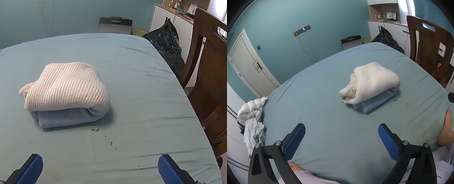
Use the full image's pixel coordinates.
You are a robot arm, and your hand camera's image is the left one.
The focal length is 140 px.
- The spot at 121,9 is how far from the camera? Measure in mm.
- 1547 mm
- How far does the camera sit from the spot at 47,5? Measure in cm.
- 124.3 cm
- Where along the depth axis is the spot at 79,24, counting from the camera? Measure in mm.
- 1564 mm
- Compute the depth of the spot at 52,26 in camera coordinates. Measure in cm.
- 146.2 cm
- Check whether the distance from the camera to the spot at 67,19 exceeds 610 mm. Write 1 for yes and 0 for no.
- 1
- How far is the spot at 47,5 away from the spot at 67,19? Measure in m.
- 0.326 m
